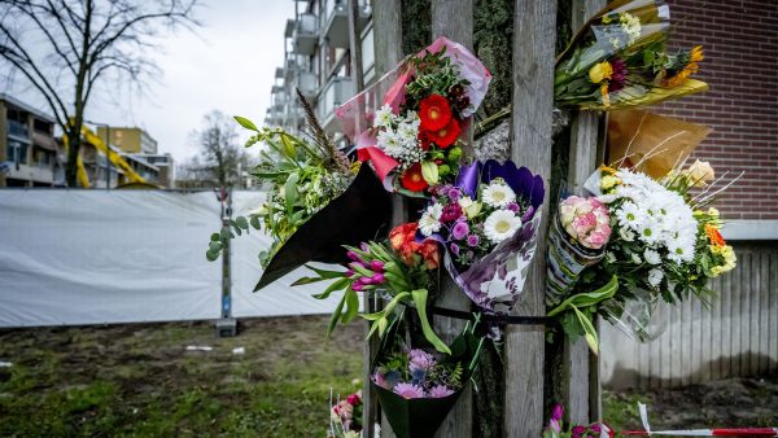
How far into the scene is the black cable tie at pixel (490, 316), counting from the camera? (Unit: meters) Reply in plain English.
1.51 meters from the camera.
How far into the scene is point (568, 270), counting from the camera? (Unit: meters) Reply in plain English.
1.46 meters from the camera.
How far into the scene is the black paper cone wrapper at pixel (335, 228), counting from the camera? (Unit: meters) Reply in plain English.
1.54 meters from the camera.
